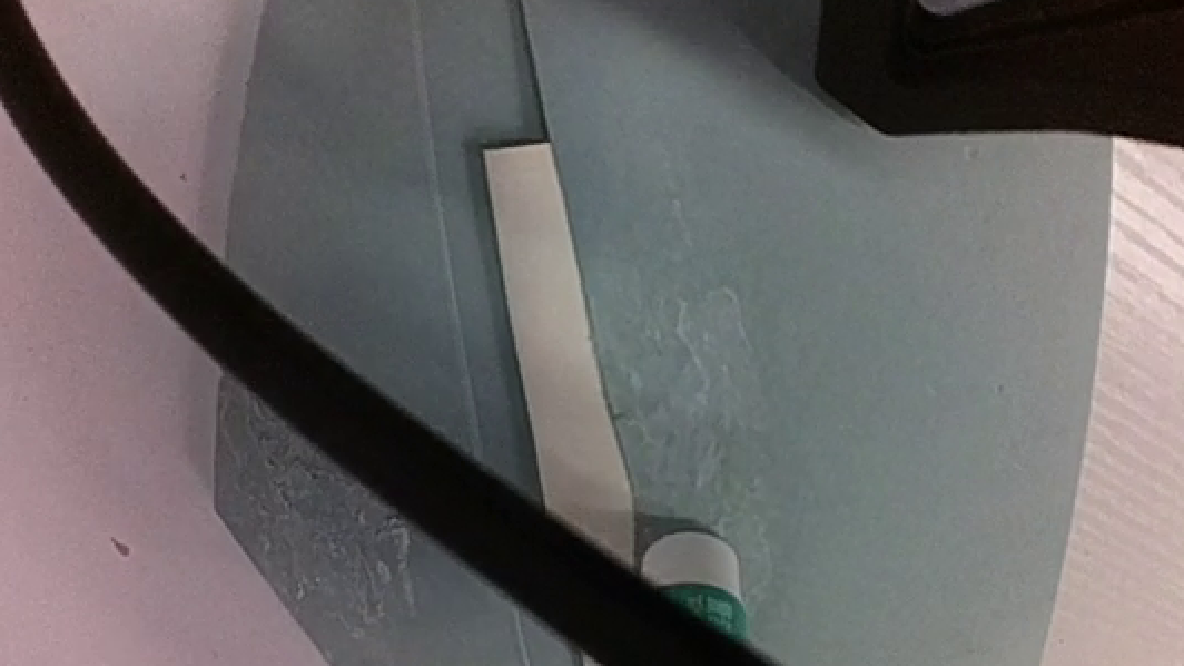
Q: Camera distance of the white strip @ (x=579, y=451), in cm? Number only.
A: 13.1
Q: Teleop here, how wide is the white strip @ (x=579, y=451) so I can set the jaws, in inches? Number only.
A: 0.5
